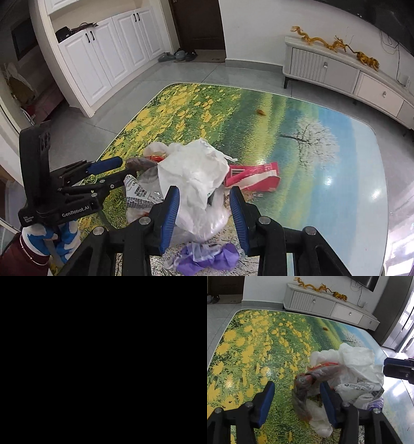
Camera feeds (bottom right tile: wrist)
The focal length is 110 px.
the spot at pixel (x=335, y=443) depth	4.8 inches
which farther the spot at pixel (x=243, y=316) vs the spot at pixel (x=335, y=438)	the spot at pixel (x=243, y=316)
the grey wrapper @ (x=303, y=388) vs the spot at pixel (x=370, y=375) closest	the grey wrapper @ (x=303, y=388)
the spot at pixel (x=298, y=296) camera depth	43.4 inches
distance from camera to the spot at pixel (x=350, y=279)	51.5 inches
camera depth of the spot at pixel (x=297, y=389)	4.7 inches
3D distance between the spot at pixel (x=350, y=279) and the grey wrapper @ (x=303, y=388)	74.9 inches
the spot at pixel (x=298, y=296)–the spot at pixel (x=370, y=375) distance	48.8 inches
